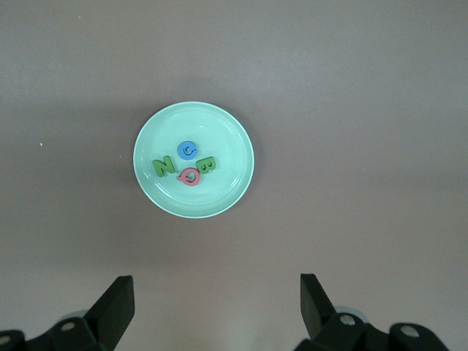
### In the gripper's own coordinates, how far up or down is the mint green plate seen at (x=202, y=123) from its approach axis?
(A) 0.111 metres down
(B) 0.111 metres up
(B)

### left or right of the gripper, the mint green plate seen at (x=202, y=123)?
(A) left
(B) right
(A)

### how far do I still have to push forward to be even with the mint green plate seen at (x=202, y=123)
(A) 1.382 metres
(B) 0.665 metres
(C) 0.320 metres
(C)

